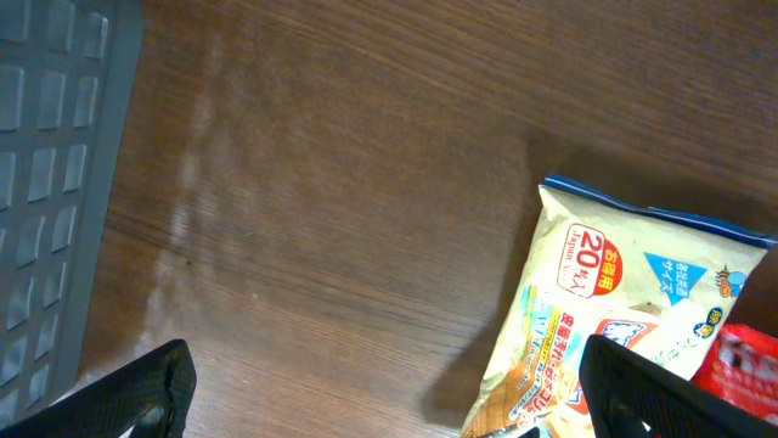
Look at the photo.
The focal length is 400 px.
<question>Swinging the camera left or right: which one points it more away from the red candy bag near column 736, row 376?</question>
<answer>left</answer>
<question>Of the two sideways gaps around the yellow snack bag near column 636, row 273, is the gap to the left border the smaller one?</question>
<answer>no</answer>
